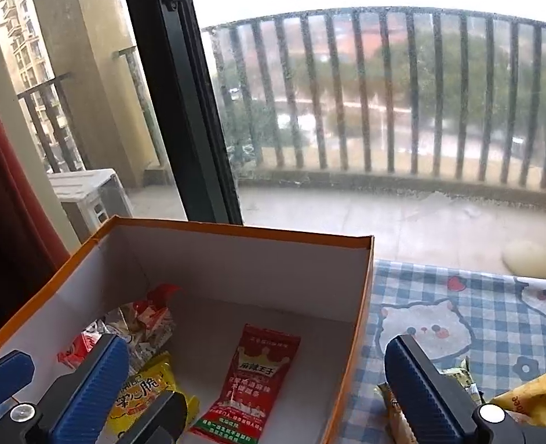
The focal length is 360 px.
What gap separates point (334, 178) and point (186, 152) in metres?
0.262

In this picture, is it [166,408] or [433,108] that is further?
[433,108]

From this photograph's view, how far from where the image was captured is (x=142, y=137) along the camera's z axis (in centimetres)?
240.6

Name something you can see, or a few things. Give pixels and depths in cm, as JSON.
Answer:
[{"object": "flat red packet", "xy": [250, 393], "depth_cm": 28.0}, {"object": "blue-and-white checked tablecloth", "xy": [461, 309], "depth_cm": 33.9}, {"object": "orange box", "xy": [360, 326], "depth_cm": 21.9}, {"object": "crumpled red-and-white bag", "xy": [137, 323], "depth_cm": 32.3}, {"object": "yellow packet", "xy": [142, 393], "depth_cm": 27.6}]

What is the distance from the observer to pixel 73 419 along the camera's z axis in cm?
6.9

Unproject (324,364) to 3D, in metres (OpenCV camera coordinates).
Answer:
(0.049, 0.131, 0.310)

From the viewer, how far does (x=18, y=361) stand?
0.422ft

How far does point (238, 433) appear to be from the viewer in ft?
0.814

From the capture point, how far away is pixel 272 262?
0.331 m

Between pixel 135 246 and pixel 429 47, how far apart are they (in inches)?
18.98

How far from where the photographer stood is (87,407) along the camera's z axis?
0.077m

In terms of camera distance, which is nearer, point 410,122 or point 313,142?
point 410,122

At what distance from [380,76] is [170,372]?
483mm

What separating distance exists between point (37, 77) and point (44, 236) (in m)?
2.019

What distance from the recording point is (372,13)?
43.8cm

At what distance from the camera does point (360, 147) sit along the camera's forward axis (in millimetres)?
573

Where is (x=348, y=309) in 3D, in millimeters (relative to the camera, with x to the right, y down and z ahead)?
(74, 84, 333)

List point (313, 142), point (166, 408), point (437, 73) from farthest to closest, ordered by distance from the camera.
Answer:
point (313, 142) → point (437, 73) → point (166, 408)
